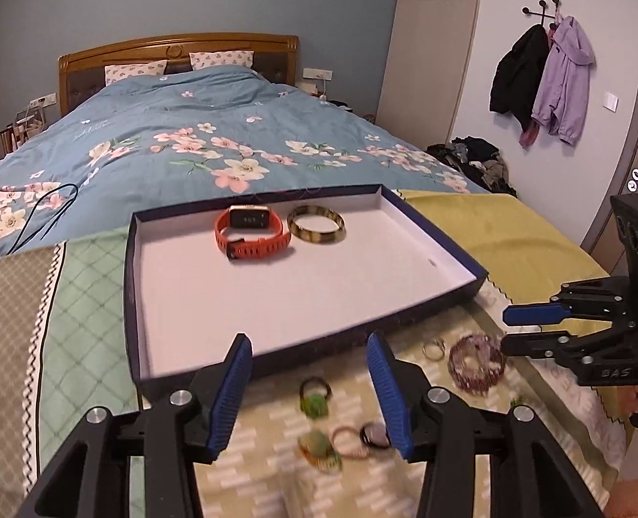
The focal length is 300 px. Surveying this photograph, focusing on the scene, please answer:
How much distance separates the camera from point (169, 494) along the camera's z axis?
4.0 cm

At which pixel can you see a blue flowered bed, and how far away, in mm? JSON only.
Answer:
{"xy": [209, 145], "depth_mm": 654}

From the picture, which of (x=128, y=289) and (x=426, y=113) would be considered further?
(x=426, y=113)

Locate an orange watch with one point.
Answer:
(252,237)

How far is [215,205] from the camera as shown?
0.955 ft

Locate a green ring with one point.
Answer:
[316, 400]

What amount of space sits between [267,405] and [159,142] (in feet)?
2.18

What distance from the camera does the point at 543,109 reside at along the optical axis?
1.08 meters

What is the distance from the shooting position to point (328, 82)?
222.5cm

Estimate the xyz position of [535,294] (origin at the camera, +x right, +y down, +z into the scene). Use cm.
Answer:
(26.3, 4.2, 29.1)

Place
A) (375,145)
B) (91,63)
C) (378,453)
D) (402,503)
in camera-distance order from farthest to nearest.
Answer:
(91,63), (375,145), (378,453), (402,503)

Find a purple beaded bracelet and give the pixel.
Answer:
(476, 363)

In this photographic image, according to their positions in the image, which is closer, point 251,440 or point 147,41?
point 251,440

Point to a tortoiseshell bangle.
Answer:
[317, 226]

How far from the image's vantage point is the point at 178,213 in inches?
10.80

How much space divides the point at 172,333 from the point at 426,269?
0.24 metres

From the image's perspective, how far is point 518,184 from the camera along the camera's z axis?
147.4 centimetres

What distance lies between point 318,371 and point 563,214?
172.6 cm

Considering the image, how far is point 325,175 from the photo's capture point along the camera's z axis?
639 millimetres

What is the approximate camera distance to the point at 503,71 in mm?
1234

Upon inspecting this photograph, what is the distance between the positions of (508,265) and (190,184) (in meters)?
0.51

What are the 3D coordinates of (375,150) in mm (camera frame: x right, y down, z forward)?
(189, -360, 942)

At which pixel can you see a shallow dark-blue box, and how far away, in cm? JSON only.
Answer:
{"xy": [133, 291], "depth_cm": 18.8}
